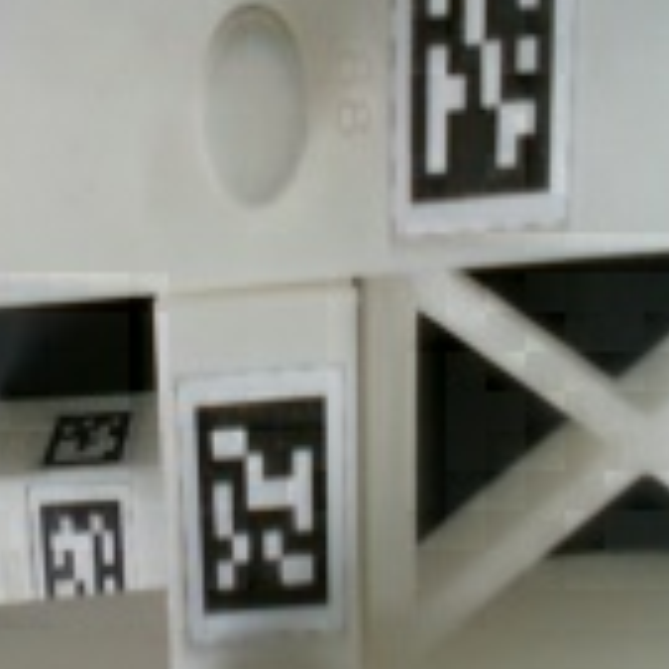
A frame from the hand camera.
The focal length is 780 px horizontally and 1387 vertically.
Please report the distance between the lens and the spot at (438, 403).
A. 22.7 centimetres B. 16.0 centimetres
A
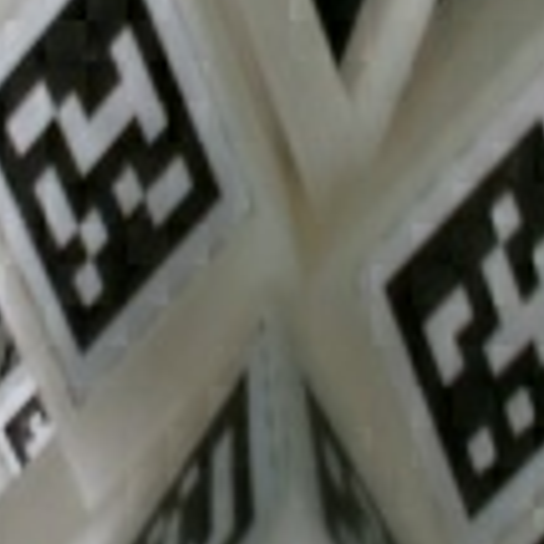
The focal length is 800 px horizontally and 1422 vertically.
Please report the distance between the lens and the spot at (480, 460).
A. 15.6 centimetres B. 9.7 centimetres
B
